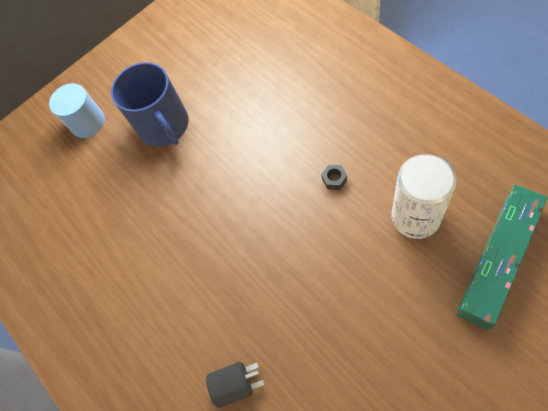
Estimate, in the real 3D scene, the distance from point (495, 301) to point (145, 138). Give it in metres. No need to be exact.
0.55 m
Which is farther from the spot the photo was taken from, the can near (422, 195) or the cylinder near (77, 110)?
the cylinder
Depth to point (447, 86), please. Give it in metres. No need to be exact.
0.77 m
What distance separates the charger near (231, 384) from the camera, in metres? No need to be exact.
0.60 m
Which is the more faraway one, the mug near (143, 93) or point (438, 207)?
the mug near (143, 93)
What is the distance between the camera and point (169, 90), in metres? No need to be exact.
0.74 m
